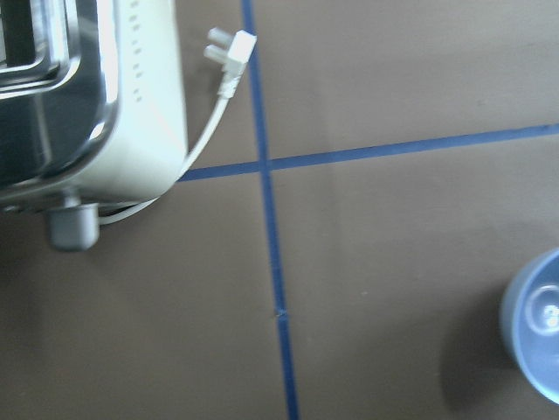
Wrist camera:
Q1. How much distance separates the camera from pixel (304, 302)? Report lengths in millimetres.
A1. 366mm

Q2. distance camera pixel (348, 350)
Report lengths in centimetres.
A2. 36.6cm

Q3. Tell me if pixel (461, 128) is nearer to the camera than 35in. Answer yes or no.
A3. yes

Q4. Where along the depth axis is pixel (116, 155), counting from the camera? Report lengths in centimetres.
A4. 21.5cm

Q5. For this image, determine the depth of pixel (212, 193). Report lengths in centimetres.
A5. 36.7cm

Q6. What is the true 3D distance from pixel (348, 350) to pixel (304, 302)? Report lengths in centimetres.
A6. 5.9cm

